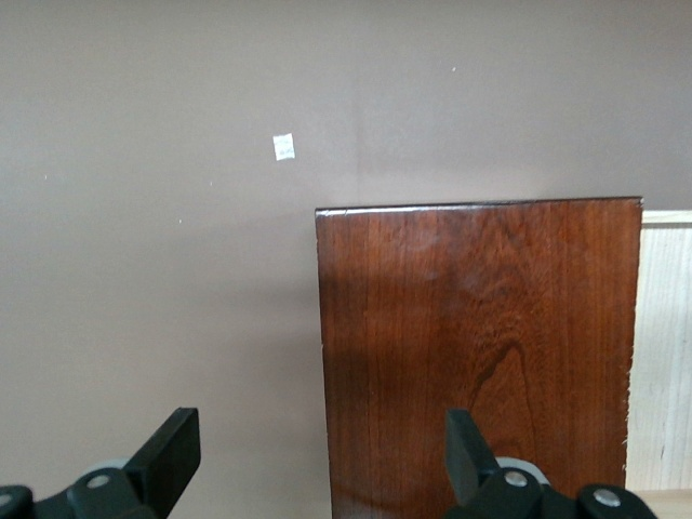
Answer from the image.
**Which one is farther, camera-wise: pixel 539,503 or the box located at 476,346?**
The box located at 476,346.

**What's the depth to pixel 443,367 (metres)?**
0.35m.

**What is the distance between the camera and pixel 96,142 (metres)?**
0.53m.

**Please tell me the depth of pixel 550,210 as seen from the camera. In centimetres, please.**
33cm.

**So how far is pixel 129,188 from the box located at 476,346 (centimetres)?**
47cm.

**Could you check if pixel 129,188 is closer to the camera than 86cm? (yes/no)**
Yes.

